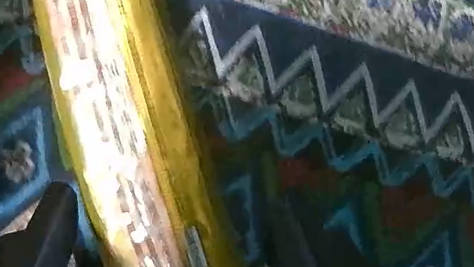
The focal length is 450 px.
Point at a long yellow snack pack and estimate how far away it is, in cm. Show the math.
Location: (117, 108)
Opposite edges: (70, 168), (197, 130)
Size in pixels = √((197 - 70)² + (168 - 130)²) = 133 px
True size ≈ 3.3 cm
Depth = focal length × true size / size in pixels = 450 × 3.3 / 133 = 11.2 cm
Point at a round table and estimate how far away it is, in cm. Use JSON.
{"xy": [447, 18], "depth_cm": 13.4}
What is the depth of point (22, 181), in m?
0.141
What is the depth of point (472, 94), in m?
0.130
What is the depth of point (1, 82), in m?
0.147
